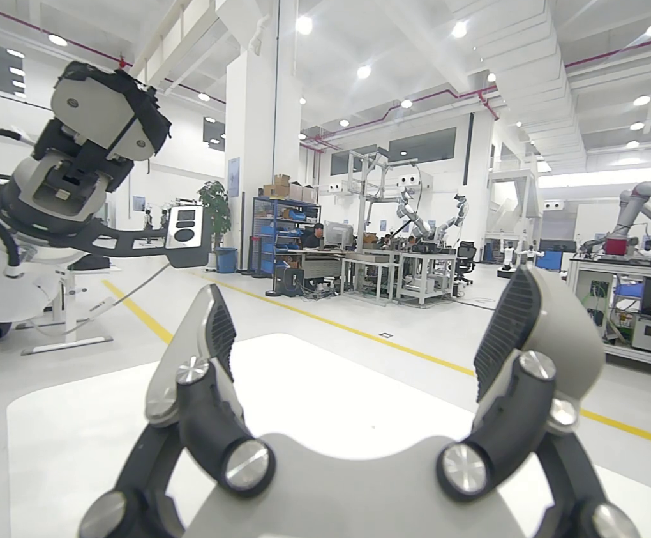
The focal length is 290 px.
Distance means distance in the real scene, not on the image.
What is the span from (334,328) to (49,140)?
9.831 ft

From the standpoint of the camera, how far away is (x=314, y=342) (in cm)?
271.1

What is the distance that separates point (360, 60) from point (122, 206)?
5765mm

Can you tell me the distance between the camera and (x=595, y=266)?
2430 millimetres

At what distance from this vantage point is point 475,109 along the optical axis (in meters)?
5.785

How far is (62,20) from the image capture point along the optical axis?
6.157 meters

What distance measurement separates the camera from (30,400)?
586mm

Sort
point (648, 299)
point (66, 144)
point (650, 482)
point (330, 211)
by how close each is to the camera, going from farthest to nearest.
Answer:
point (330, 211) → point (648, 299) → point (650, 482) → point (66, 144)

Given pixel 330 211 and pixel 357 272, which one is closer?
pixel 357 272

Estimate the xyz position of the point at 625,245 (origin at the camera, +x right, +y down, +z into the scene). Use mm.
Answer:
(2911, -223, 2428)

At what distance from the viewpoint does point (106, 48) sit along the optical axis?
264.83 inches

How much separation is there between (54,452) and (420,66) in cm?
652.3

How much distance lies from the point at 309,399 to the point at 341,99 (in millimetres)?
6909

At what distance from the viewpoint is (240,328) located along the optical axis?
9.966 feet

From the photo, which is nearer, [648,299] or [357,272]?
[648,299]

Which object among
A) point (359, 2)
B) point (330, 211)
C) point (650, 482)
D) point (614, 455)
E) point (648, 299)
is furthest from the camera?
point (330, 211)

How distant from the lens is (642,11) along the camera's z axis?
326.6cm

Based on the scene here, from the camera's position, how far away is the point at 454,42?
432.6 centimetres

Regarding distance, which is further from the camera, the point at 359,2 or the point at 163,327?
the point at 359,2

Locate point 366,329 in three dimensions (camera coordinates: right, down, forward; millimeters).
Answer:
(462, 657, 3081)

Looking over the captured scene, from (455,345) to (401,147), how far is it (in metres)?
5.630

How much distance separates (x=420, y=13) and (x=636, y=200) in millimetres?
3767

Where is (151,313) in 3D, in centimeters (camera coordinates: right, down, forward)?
(-184.1, 47.8, 331.9)
